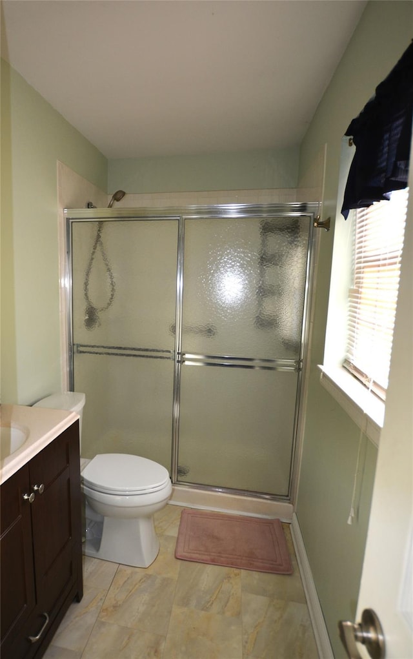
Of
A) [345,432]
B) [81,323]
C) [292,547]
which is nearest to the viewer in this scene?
[345,432]

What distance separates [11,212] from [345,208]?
5.00ft

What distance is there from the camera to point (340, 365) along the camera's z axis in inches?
50.9

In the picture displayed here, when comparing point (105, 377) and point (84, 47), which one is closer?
point (84, 47)

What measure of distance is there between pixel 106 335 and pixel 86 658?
1536 millimetres

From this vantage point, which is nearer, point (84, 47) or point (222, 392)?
point (84, 47)

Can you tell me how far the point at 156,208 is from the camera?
1745mm

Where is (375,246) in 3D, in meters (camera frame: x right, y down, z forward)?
(0.61, -0.30, 1.00)

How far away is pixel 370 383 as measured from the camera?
0.95m

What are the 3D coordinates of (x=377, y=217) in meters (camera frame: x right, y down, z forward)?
(0.61, -0.40, 0.99)

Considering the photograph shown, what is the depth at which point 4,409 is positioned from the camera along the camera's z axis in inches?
45.8

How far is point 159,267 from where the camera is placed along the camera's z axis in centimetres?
182

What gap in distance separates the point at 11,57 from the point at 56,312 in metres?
1.27

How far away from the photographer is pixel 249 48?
3.98 feet

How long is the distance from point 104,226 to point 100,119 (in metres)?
0.65

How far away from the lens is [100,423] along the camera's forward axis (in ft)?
6.64

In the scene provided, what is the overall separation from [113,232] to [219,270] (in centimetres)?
76

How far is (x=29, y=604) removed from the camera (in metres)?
0.92

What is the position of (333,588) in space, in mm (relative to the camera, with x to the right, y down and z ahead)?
(487, 997, 1060)

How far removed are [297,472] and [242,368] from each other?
0.76 metres

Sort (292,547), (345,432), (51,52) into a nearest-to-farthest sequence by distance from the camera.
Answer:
(345,432) < (51,52) < (292,547)

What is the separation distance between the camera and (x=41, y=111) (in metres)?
1.54

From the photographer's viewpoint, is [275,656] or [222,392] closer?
[275,656]
